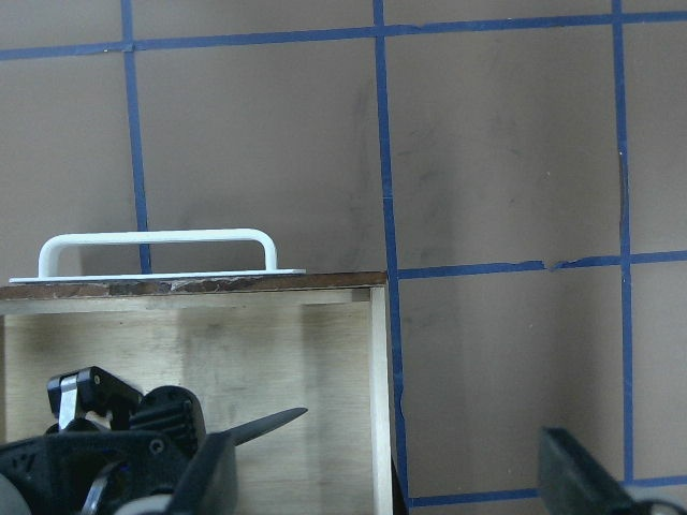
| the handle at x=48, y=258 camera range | 35.2 centimeters |
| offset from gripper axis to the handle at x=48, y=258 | 22.4 centimeters left, then 4.0 centimeters up |
